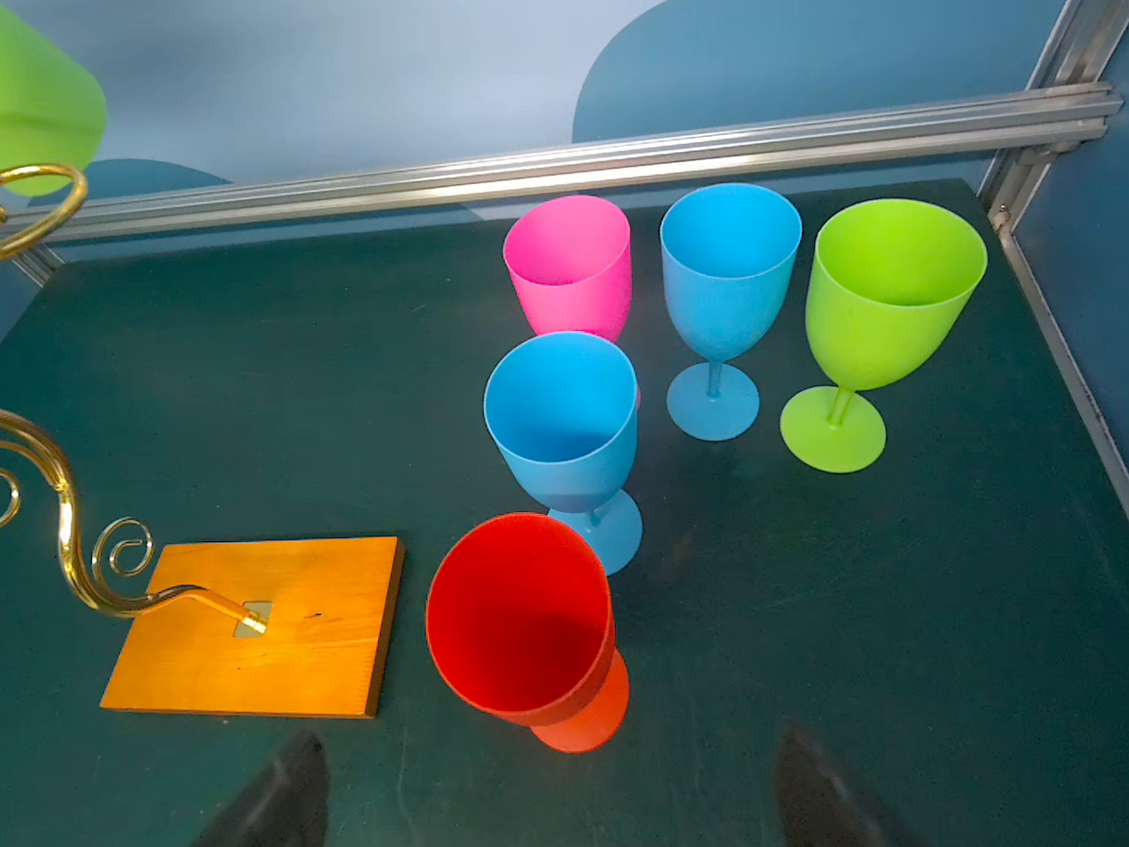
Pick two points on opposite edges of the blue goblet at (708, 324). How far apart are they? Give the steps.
True size ≈ 18.1 cm
Edges: (682, 429), (743, 184)
Apparent size = √((743 - 682)² + (429 - 184)²) = 252 px
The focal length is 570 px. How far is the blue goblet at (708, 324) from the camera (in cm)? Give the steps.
Distance = focal length × true size / apparent size = 570 × 18.1 / 252 = 40.9 cm
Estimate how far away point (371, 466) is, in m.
0.509
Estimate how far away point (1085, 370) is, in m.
0.481
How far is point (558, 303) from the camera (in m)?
0.364
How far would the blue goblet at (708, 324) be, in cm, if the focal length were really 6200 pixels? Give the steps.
Distance = focal length × true size / apparent size = 6200 × 18.1 / 252 = 445.3 cm
